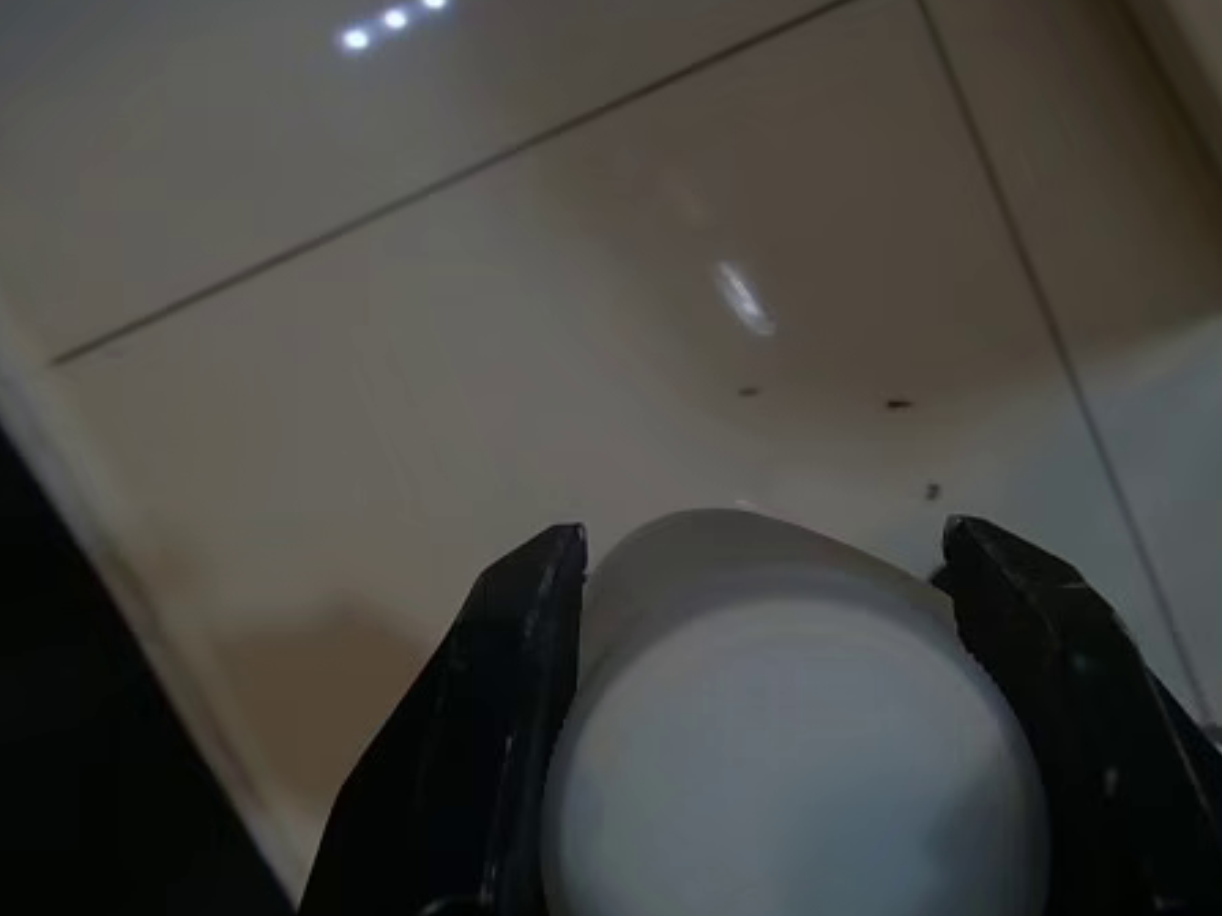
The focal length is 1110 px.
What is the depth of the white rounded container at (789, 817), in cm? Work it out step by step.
Physical span ≈ 3.4 cm
Edge pixels: (549, 772), (1049, 866)
Span in the image = √((1049 - 549)² + (866 - 772)²) = 509 px
Depth = focal length · physical span / span in the image = 1110 · 3.4 / 509 = 7.4 cm
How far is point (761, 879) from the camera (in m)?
0.073
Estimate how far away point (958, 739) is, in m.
0.076
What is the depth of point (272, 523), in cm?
60.4
